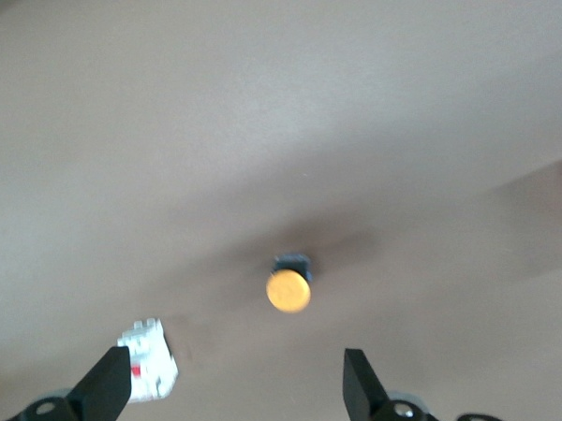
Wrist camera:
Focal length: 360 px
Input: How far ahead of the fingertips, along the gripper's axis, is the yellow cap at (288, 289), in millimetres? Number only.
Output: 171
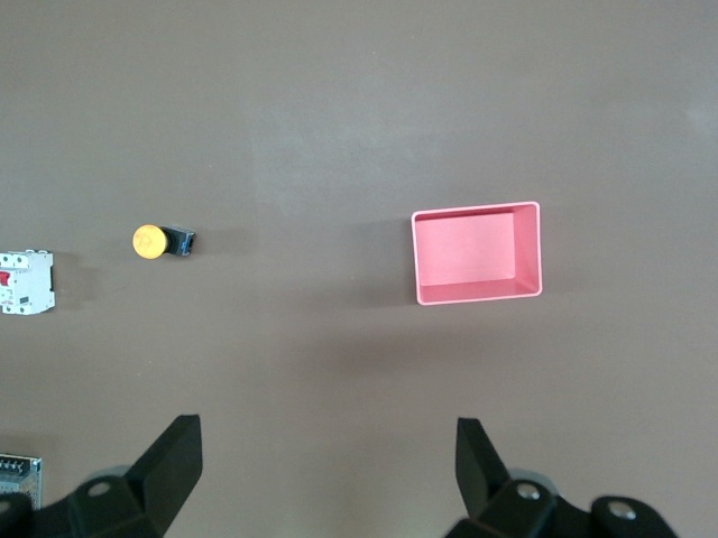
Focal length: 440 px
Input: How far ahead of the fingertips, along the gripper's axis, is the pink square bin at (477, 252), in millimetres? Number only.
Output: 401
